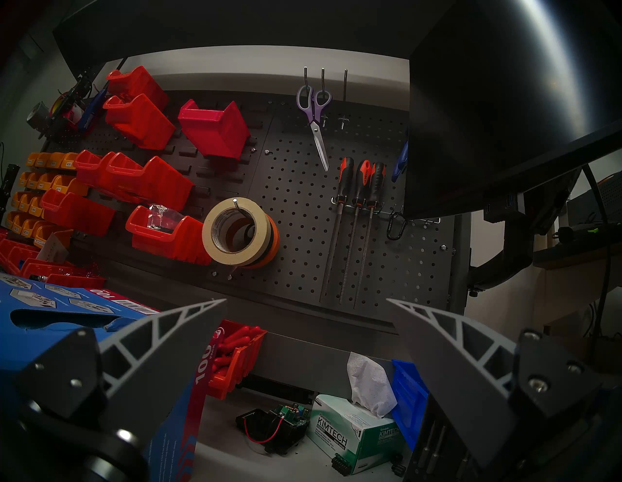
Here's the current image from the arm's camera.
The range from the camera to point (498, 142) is 21 centimeters.
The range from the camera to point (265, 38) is 61 centimeters.
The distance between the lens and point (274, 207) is 52 centimeters.
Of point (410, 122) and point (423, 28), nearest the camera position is point (410, 122).
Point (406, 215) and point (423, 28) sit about 51 centimeters from each other.
